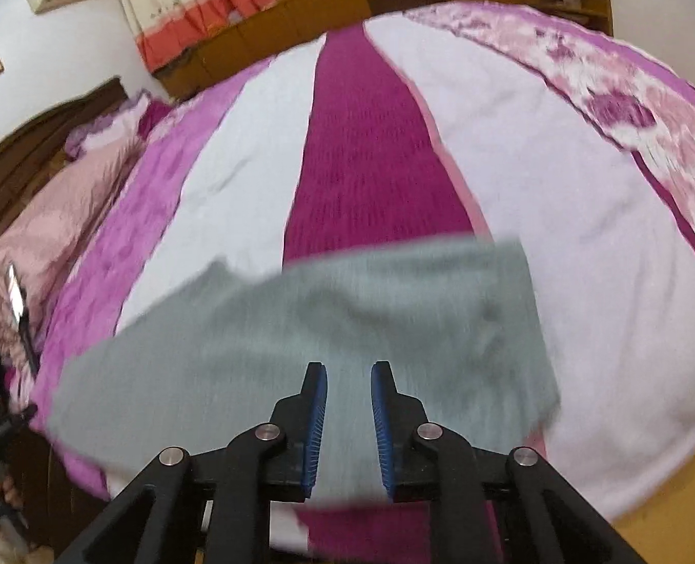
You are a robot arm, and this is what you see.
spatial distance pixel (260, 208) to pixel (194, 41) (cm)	239.0
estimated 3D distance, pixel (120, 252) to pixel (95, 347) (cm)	25.5
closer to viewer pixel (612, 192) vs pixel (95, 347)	pixel (612, 192)
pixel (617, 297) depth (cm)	16.3
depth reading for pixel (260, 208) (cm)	37.9
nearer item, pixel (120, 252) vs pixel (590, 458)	pixel (590, 458)
